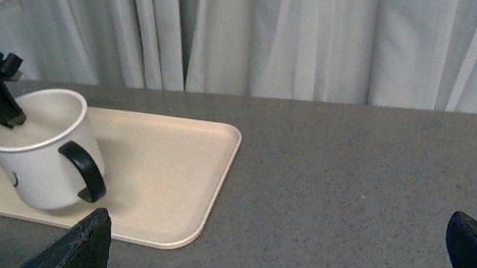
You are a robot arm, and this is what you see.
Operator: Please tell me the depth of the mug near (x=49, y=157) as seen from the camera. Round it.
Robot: In camera coordinates, the mug near (x=49, y=157) has a depth of 15 in.
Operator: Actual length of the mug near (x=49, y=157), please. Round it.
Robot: From one end to the other, the mug near (x=49, y=157) is roughly 5 in.
